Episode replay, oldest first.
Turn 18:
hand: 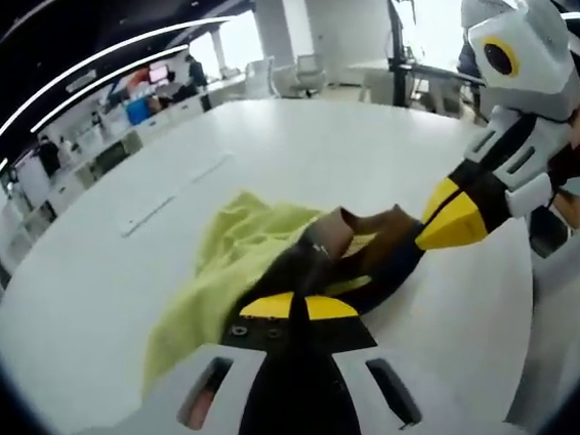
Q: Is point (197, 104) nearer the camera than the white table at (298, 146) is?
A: nope
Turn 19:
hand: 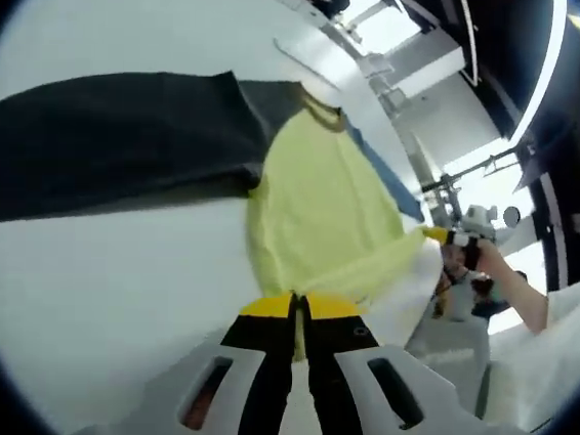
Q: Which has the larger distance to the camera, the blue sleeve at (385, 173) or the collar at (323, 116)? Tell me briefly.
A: The blue sleeve.
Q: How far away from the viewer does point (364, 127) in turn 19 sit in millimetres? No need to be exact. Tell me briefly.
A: 486 mm from the camera.
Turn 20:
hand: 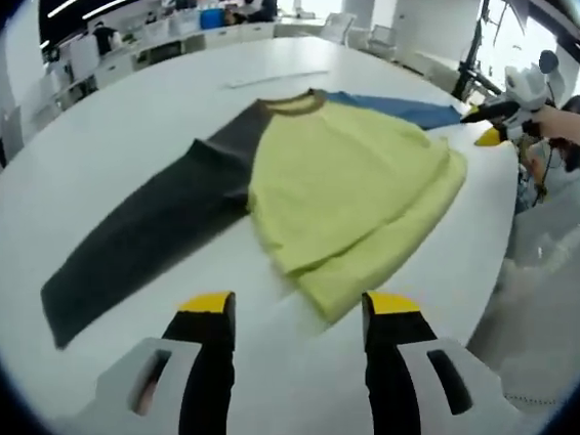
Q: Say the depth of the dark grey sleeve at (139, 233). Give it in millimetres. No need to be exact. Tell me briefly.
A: That's 187 mm.
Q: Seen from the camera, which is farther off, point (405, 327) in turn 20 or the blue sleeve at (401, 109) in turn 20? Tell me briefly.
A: Farther: the blue sleeve at (401, 109) in turn 20
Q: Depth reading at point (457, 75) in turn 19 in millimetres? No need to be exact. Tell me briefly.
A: The camera is 3143 mm from point (457, 75) in turn 19.
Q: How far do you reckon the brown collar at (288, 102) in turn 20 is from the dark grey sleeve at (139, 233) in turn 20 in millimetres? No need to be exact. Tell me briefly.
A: It comes to 315 mm.
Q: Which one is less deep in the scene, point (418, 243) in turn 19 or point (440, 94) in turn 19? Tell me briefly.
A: Point (418, 243) in turn 19 is nearer the lens.
